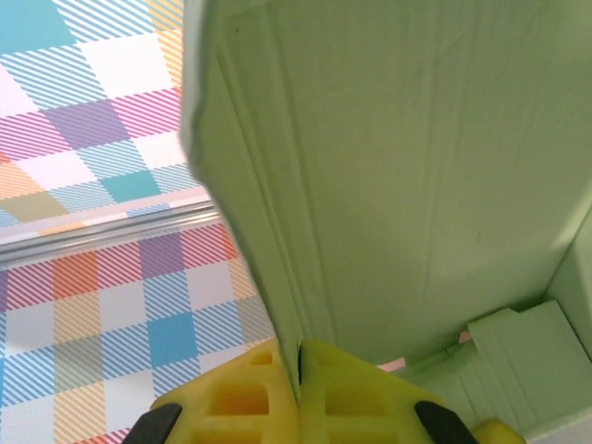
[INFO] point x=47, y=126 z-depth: 51.3 centimetres
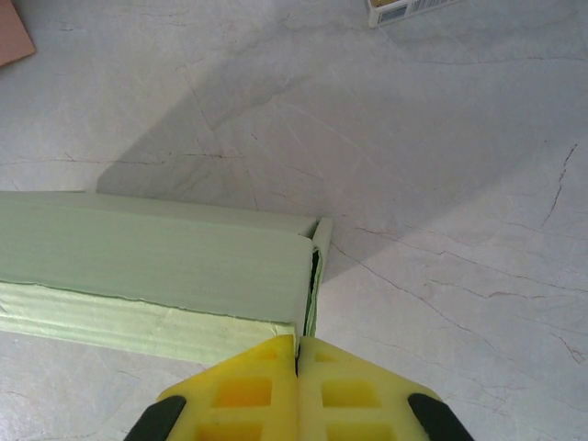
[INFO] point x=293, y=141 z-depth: 20.7 centimetres
